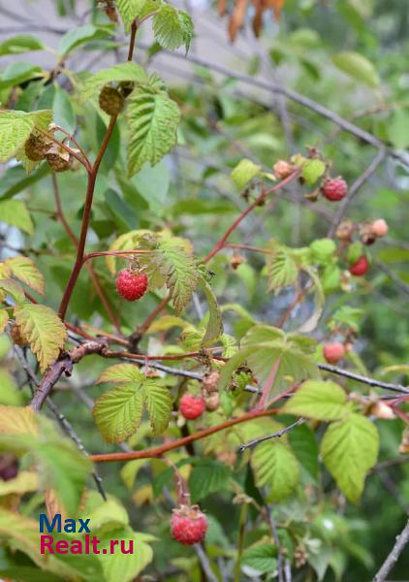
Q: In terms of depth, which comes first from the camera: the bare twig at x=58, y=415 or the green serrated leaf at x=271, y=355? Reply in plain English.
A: the green serrated leaf
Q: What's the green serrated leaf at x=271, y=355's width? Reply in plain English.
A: Just about 40 mm.
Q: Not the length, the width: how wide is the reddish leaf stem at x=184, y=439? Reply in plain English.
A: It's about 4 mm across.
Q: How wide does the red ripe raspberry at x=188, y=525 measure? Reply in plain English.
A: I'd say 19 mm.
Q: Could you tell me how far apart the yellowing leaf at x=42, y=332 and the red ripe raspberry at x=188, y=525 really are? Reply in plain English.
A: About 128 mm apart.
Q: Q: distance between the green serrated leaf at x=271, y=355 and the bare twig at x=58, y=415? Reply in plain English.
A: They're about 162 mm apart.
